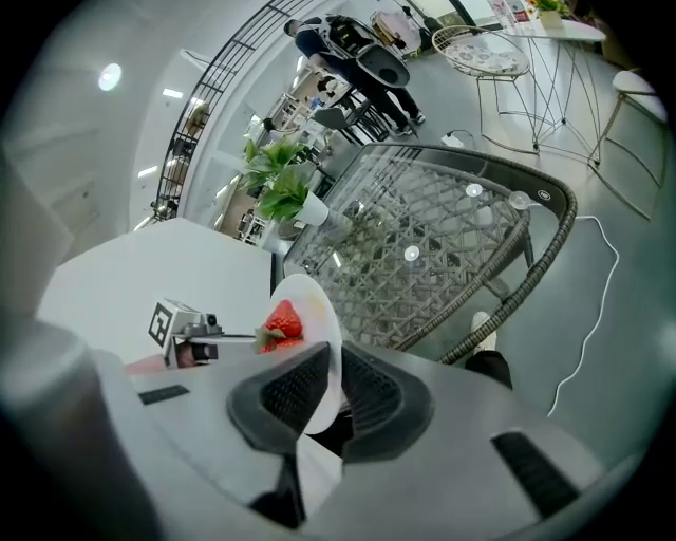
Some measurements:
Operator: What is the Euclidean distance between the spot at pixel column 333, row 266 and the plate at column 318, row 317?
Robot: ~31 centimeters
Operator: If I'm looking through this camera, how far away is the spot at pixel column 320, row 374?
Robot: ~10 centimeters
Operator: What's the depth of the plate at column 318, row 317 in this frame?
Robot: ~12 centimeters
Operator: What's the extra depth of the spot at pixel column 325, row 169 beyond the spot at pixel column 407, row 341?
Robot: ~247 centimeters
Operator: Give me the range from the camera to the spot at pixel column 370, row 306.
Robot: ~29 centimeters
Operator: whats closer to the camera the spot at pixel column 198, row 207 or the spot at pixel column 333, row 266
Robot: the spot at pixel column 333, row 266
